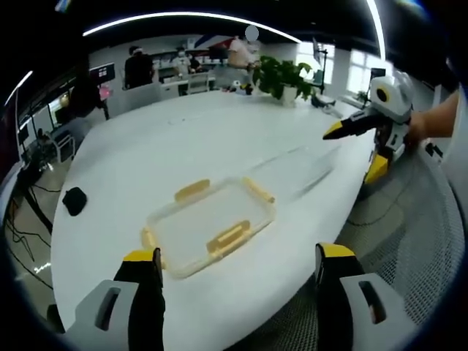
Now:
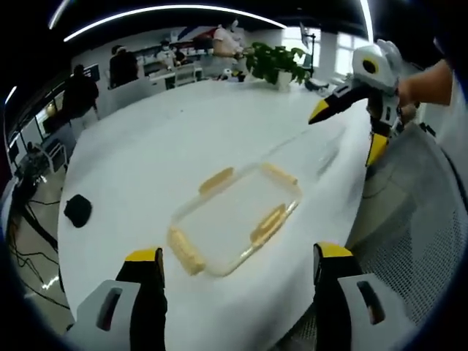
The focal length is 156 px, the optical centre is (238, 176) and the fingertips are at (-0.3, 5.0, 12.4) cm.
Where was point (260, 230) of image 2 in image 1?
[218, 243]
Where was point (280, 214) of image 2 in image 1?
[242, 230]
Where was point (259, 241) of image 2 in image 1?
[218, 253]
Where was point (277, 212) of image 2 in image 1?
[238, 228]
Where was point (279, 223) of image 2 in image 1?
[242, 239]
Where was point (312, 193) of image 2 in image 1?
[288, 212]
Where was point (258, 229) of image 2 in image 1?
[215, 242]
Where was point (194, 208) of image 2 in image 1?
[170, 213]
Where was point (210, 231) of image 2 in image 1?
[178, 236]
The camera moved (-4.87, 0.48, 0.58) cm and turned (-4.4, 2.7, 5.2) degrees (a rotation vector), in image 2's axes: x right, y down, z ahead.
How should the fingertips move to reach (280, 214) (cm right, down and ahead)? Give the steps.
Same point in image 1: (242, 230)
Lens distortion: small
With the camera's turn undone = (242, 230) rotated by (4.4, -2.7, -5.2) degrees = (239, 217)
Parallax in x = 239 - 280 = -41 px
Pixels from centre = 239 - 238 = 1 px
Depth = (focal length × move right - pixels from centre × move ahead) / parallax = (156 × (-4.87) - 1 × 0.58) / (-41) = (-759.72 - 0.58) / (-41) = -760.3 / (-41) = 18.5 cm
Right of the camera ≈ 5.3 cm
Down from the camera ≈ 4.8 cm
From the fingertips = (right, down, depth) - fingertips = (5.3, 4.8, 18.5) - (-0.3, 5.0, 12.4) = (5.6, -0.2, 6.1) cm
Between the fingers? no
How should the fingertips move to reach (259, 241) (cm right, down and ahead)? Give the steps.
Same point in image 1: (218, 253)
Lens distortion: too large to triangulate
Estimated depth ≈ 16.5 cm
Right of the camera ≈ 2.5 cm
Down from the camera ≈ 7.4 cm
From the fingertips = (right, down, depth) - fingertips = (2.5, 7.4, 16.5) - (-0.3, 5.0, 12.4) = (2.8, 2.4, 4.1) cm
Between the fingers? no
